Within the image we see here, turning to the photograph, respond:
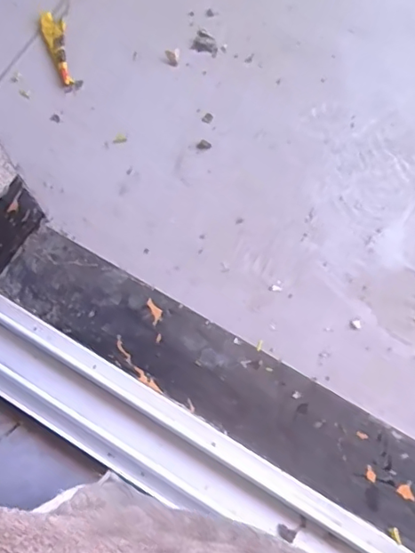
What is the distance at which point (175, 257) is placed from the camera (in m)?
0.583

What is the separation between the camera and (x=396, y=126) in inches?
25.13

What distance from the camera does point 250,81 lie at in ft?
2.133

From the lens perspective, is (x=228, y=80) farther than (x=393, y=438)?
Yes

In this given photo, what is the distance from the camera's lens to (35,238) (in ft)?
1.903

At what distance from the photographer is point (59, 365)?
0.536 metres

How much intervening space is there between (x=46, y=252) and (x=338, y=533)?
0.392 meters

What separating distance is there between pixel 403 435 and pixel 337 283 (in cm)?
15.9

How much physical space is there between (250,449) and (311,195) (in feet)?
0.897

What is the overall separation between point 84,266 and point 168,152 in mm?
159

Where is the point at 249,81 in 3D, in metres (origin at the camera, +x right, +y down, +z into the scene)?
(0.048, -0.226, 0.650)

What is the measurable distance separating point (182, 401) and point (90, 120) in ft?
1.083

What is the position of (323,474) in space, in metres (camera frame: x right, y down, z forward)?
(0.108, 0.186, 0.524)

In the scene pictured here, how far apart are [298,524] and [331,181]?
0.349 metres

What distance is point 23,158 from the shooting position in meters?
0.604

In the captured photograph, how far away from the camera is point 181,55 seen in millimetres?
654

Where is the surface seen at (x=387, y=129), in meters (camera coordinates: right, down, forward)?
(0.202, -0.165, 0.636)

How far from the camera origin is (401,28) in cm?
68.4

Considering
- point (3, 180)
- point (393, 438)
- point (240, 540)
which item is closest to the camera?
point (240, 540)

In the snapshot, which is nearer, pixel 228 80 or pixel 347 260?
pixel 347 260

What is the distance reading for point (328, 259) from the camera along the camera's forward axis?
586 mm

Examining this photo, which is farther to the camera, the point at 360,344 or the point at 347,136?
the point at 347,136

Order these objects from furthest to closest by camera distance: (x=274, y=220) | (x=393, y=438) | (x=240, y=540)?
(x=274, y=220) > (x=393, y=438) > (x=240, y=540)
